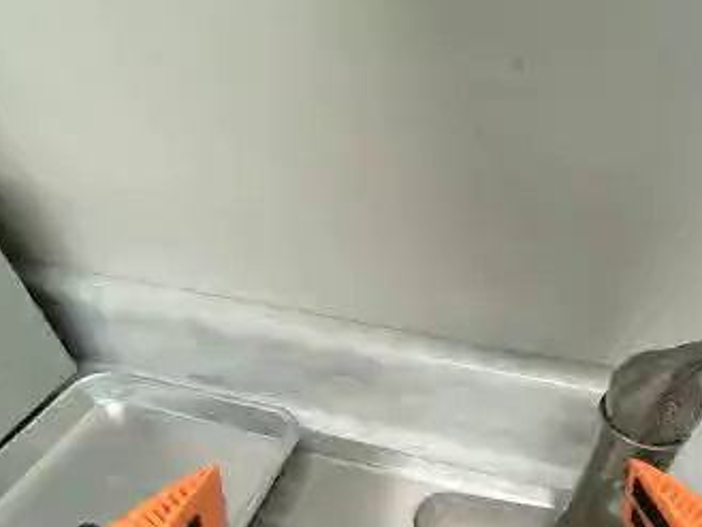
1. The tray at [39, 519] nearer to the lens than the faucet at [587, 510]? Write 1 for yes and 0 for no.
0
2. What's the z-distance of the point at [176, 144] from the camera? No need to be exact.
About 16 inches.
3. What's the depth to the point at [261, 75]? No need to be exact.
Maybe 14 inches.
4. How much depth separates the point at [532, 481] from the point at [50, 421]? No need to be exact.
3 inches, approximately.
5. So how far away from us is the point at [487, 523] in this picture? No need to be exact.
I'd estimate 13 inches.
